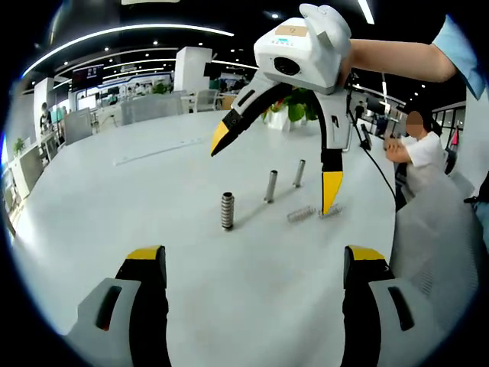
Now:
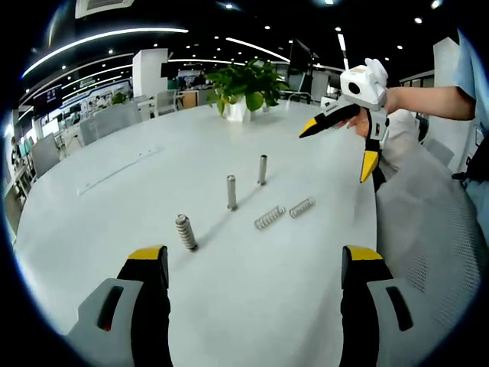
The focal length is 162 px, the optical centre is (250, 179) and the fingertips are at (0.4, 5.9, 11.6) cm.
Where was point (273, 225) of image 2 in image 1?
[303, 222]
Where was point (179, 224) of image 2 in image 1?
[224, 200]
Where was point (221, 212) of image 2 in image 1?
[258, 202]
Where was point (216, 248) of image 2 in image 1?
[250, 231]
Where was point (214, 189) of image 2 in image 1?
[252, 182]
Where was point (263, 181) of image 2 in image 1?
[298, 184]
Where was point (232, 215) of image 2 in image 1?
[267, 206]
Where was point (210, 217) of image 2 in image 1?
[247, 205]
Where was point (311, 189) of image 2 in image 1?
[340, 197]
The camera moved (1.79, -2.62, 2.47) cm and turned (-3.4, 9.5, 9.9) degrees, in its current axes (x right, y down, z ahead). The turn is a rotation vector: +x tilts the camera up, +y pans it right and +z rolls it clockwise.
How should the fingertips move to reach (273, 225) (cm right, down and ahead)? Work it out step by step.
In image 1: (303, 222)
Lens distortion: small
With the camera's turn undone = (303, 222) rotated by (3.4, -9.5, -9.9) degrees = (280, 203)
Shift in y = 203 − 225 = -22 px
Pixels from centre = 203 − 179 = 24 px
Depth = (focal length × move down − pixels from centre × move ahead) / shift = (162 × (-2.62) − 24 × 2.47) / (-22) = (-424.44 − 59.28) / (-22) = -483.72 / (-22) = 22.0 cm
Right of the camera ≈ 3.2 cm
Down from the camera ≈ 6.6 cm
From the fingertips = (right, down, depth) − fingertips = (3.2, 6.6, 22.0) − (0.4, 5.9, 11.6) = (2.8, 0.7, 10.4) cm
Between the fingers? no
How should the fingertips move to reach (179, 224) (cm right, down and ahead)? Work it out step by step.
In image 1: (224, 200)
Lens distortion: too large to triangulate
Depth by eye ≈ 15.2 cm
Right of the camera ≈ -7.4 cm
Down from the camera ≈ 4.7 cm
From the fingertips = (right, down, depth) − fingertips = (-7.4, 4.7, 15.2) − (0.4, 5.9, 11.6) = (-7.8, -1.2, 3.6) cm
Between the fingers? no
